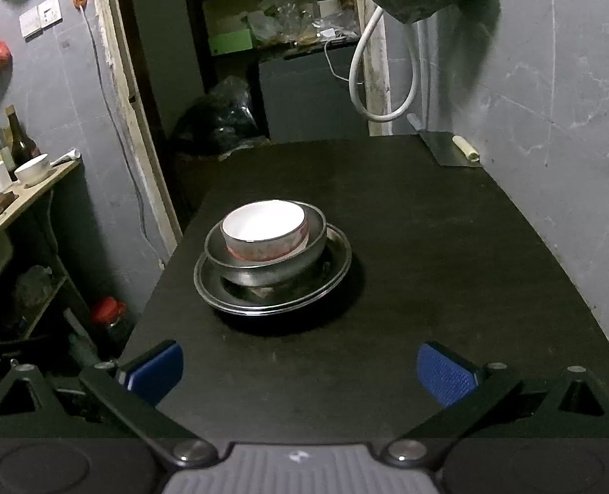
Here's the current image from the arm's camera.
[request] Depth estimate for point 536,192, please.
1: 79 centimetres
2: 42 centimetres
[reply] 2
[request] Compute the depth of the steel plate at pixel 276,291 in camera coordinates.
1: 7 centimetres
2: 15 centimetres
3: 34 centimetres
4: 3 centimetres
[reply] 3
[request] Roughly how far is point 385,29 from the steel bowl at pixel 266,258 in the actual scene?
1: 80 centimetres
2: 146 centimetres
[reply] 1
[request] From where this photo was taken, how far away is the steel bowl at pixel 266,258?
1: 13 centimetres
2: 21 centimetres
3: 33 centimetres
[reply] 3
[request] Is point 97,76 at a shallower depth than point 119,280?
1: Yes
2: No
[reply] 1
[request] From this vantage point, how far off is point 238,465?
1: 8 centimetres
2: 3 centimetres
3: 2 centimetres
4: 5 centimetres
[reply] 4
